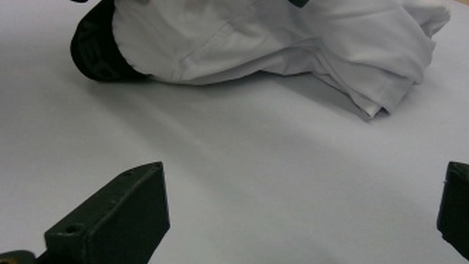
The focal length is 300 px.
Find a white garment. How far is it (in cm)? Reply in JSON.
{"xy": [201, 35], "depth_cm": 17.5}
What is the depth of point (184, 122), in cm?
18.6
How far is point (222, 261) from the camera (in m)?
0.131
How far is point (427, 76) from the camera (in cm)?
24.0
